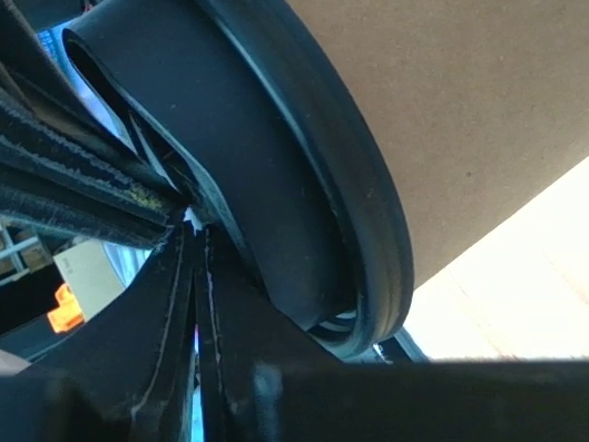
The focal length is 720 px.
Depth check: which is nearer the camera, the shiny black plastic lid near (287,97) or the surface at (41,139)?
The closer one is the shiny black plastic lid near (287,97).
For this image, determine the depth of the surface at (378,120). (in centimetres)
Roughly 10.6 centimeters from the viewpoint.
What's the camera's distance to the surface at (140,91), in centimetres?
The surface at (140,91) sits about 10.5 centimeters away.
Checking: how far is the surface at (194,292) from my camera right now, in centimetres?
11.2 centimeters, roughly.
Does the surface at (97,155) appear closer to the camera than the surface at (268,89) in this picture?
no
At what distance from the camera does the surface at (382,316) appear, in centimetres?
Estimated at 11.7 centimeters.
